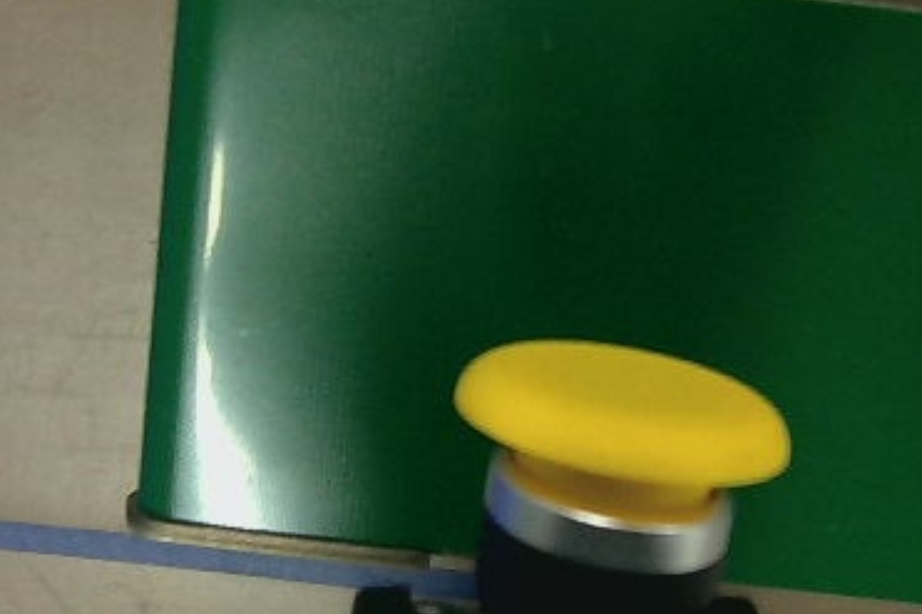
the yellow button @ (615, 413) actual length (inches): 1.8
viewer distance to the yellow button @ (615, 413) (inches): 5.8
